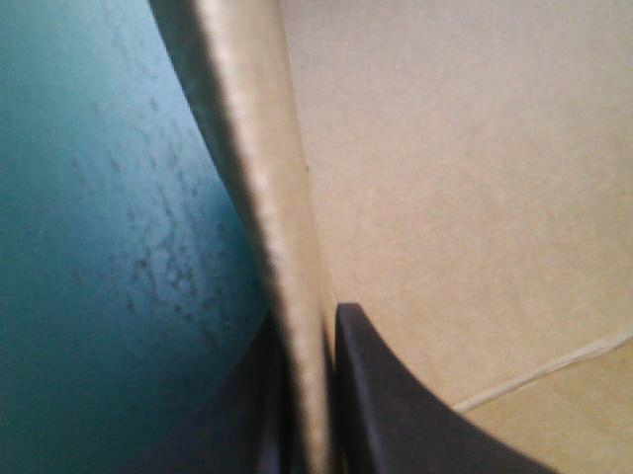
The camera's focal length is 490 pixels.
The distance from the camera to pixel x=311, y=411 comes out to 0.094 m.
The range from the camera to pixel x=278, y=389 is 0.080 m.
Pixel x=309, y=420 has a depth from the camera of 0.095 m.
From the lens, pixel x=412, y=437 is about 0.065 m away.
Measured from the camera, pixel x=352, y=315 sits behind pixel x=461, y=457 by 0.048 m.
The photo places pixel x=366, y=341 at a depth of 0.096 m.
